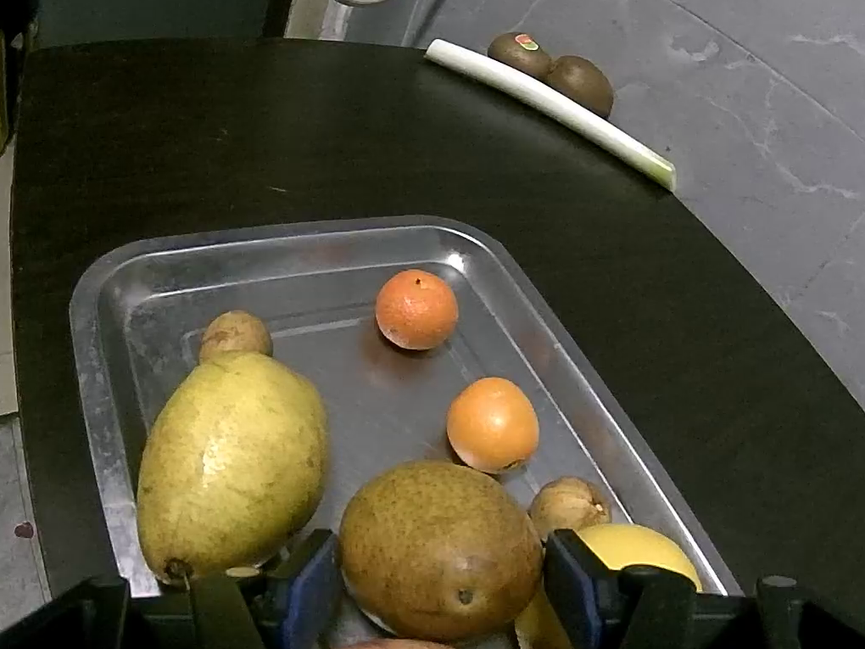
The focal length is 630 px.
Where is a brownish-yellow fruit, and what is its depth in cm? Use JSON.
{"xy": [439, 555], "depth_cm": 14.0}
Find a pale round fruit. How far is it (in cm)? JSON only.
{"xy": [237, 448], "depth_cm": 15.7}
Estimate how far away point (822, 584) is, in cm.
26.8
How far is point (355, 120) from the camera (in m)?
0.396
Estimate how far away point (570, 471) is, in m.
0.259
